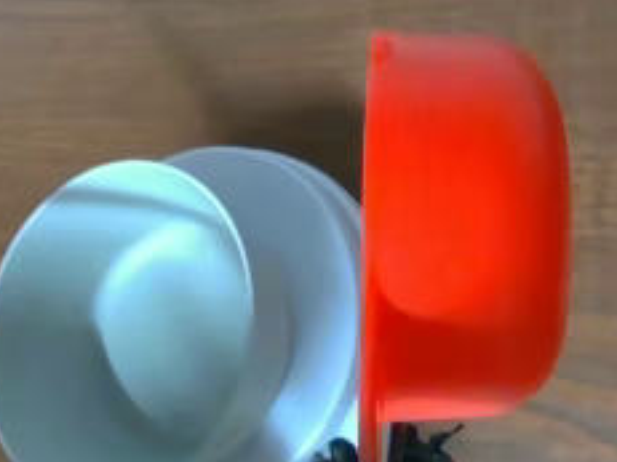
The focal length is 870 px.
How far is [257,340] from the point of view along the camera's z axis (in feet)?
0.92

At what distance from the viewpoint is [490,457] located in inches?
12.40

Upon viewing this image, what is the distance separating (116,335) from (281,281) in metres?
0.08

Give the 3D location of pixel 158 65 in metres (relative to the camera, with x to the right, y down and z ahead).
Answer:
(-0.073, -0.082, 0.433)

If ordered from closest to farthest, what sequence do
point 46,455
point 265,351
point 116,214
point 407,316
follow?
point 407,316 → point 265,351 → point 46,455 → point 116,214

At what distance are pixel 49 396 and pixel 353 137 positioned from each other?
16.0 cm

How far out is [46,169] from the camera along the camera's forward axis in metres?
0.45

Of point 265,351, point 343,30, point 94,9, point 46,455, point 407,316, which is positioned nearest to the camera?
point 407,316

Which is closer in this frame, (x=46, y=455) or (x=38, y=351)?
(x=46, y=455)

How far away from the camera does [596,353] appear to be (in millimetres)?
304

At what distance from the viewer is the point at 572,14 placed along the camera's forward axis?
0.34 m

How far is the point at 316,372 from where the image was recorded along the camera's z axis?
1.026 feet

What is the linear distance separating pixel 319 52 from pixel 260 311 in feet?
0.50

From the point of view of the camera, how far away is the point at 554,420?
0.31m

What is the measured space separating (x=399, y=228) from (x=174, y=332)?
0.27 metres

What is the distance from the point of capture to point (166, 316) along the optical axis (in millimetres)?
347

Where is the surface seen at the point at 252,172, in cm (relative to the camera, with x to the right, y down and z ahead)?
(-2.1, -2.3, 34.4)

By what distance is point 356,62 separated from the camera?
1.239 ft

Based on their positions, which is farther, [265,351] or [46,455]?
[46,455]

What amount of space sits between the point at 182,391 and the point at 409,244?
0.869 feet

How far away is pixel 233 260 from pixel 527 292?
0.25 metres

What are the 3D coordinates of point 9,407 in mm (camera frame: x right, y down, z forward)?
(-109, 64, 325)
